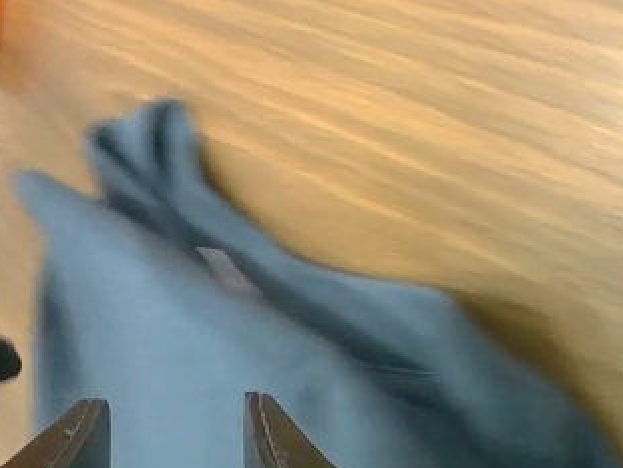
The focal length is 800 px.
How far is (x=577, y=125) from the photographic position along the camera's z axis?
16.1 centimetres

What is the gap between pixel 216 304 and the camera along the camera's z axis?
235 mm

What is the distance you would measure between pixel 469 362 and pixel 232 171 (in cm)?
11.7

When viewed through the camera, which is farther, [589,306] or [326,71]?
[326,71]

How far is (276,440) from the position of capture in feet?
0.371

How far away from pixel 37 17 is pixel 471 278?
33.1 cm

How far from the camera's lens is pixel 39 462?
10.0 centimetres

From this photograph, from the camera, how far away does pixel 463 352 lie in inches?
6.85

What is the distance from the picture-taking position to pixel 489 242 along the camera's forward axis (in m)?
0.177

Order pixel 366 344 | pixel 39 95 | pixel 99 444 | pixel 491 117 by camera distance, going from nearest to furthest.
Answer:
pixel 99 444 → pixel 491 117 → pixel 366 344 → pixel 39 95

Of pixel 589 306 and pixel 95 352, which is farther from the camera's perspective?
pixel 95 352

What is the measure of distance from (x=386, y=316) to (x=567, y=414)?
5.1 cm

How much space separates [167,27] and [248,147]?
77 millimetres

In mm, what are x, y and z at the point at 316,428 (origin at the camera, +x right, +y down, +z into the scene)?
(1, 47, 190)

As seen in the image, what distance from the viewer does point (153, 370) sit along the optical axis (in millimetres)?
257

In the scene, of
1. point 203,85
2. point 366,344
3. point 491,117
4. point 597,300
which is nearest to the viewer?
point 597,300

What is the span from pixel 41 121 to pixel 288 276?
24.4 cm

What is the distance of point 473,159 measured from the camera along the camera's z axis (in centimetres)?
18.1

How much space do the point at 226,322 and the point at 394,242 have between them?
0.059 metres

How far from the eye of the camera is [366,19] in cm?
21.2

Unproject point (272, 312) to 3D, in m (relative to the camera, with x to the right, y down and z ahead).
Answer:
(-0.011, 0.022, 0.224)

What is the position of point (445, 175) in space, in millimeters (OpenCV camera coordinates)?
(30, -13, 188)

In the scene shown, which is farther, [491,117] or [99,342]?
[99,342]
